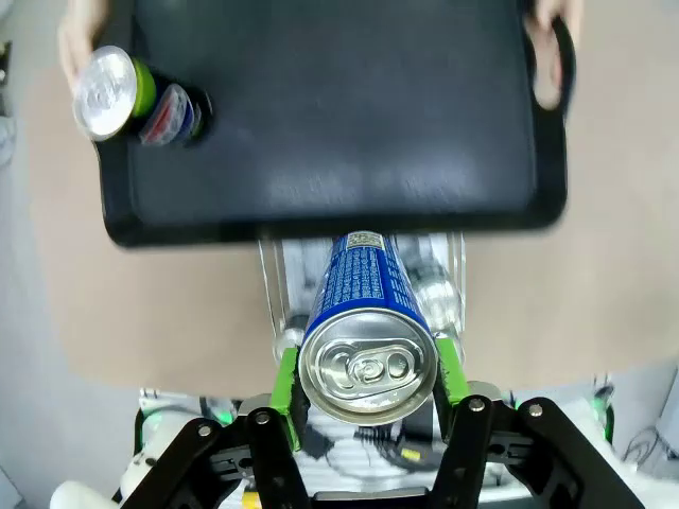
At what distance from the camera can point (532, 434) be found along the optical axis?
8.6cm

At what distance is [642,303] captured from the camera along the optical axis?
463 mm

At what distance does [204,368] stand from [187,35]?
471 mm

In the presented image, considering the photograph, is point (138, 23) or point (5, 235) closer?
point (138, 23)

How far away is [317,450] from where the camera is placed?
2.403 ft

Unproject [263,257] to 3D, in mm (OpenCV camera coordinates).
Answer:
(-101, -3, 511)

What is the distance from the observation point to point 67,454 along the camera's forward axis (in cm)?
197.4

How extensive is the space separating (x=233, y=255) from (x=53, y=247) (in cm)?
36.6

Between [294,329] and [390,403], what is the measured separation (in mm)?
279

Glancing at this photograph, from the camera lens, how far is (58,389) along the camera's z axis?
1812 millimetres

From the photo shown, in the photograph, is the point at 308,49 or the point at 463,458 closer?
the point at 463,458

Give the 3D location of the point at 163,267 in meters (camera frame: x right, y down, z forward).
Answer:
(-0.259, 0.012, 0.532)

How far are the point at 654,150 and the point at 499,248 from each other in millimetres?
299

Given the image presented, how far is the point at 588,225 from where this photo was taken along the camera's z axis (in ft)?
1.478

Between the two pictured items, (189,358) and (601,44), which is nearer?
(601,44)

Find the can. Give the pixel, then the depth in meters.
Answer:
(368, 339), 0.125 meters

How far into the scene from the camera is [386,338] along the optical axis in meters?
0.125

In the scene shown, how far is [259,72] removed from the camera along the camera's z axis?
0.296 m
